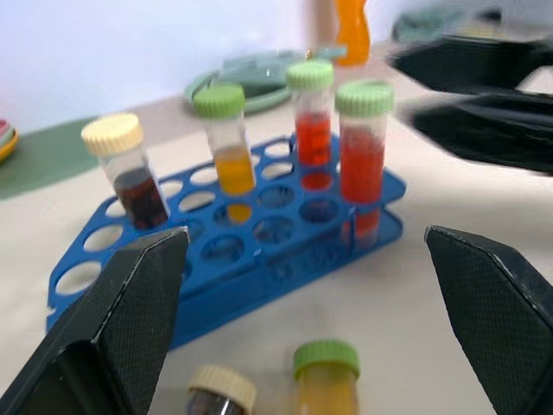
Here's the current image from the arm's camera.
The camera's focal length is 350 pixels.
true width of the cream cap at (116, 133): 3.3 centimetres
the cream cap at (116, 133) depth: 19.9 centimetres
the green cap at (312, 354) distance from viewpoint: 17.1 centimetres
